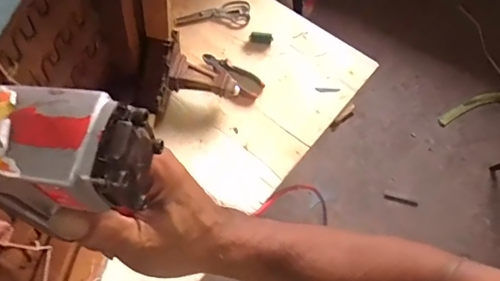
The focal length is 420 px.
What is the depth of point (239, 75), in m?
1.027
